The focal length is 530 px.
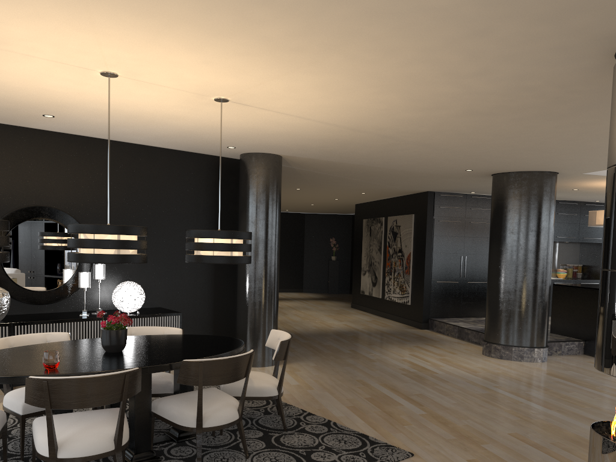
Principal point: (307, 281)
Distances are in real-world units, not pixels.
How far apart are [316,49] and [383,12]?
61 centimetres

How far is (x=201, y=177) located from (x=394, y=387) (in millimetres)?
3583

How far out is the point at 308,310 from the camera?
13169 millimetres

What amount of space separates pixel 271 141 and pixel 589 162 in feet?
13.2

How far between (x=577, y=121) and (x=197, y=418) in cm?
402

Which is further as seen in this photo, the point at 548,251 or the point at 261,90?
the point at 548,251

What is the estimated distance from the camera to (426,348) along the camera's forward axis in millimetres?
8577

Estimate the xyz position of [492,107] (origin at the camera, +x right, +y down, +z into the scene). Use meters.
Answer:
(1.49, -1.41, 4.30)

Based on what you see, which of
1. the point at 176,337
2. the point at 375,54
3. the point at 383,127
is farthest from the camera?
the point at 383,127

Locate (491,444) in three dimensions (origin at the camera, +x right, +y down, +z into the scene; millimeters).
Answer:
(1496, 1331, 4337)

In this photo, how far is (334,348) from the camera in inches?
326

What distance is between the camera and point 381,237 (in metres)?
12.3

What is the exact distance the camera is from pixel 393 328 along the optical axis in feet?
34.7

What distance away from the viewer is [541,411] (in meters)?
5.29

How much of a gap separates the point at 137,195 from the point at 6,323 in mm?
2115

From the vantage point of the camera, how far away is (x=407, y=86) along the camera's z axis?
12.5 feet

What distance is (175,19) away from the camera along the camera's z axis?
2.78 meters

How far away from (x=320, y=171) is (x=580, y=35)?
17.9 ft

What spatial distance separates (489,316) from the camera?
8.00 metres

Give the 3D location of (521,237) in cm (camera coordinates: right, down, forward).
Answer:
(306, -64, 763)

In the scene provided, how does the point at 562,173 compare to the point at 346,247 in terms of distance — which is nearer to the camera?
the point at 562,173

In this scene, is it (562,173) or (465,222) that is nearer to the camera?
(562,173)

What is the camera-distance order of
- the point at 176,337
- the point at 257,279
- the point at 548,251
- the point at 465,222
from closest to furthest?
the point at 176,337
the point at 257,279
the point at 548,251
the point at 465,222
